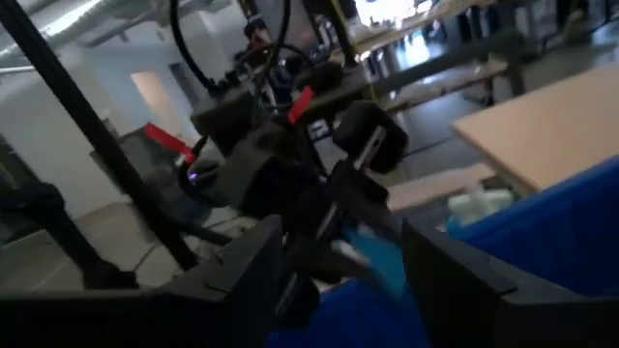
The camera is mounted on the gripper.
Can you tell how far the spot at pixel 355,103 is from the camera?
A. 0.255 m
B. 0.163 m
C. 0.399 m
A
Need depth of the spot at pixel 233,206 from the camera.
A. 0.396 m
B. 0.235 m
B
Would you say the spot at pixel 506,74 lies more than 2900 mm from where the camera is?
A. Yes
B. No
B
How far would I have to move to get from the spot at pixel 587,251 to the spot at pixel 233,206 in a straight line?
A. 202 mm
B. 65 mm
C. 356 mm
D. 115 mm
C
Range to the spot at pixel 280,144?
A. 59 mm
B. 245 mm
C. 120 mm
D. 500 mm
B
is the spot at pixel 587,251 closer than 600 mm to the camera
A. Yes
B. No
A
